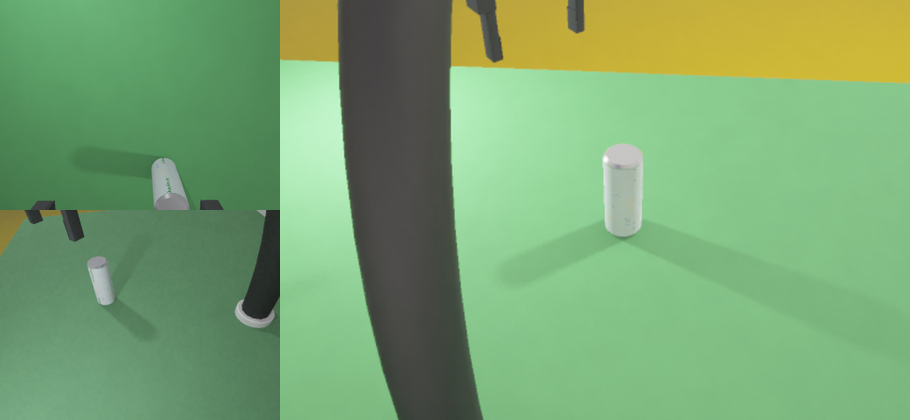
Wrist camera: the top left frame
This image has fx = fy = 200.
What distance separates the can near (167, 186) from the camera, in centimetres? It's about 31 centimetres away.
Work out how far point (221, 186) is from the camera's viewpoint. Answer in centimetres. Roughly 43 centimetres.
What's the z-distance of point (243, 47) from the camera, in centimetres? Looks like 38 centimetres.
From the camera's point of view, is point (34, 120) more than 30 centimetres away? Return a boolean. True
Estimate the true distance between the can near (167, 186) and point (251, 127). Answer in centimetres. About 23 centimetres.
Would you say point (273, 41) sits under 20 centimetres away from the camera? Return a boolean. False
